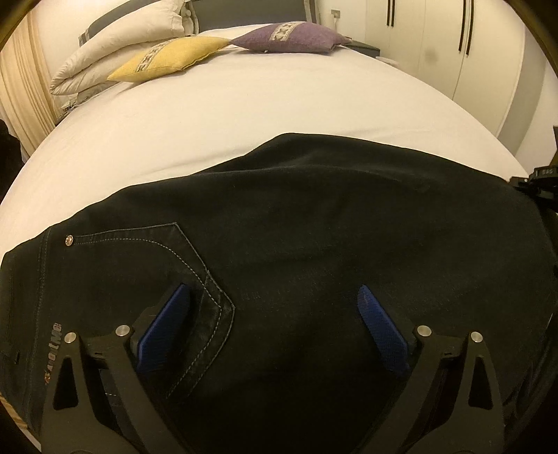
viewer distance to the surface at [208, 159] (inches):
7.7
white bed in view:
YES.
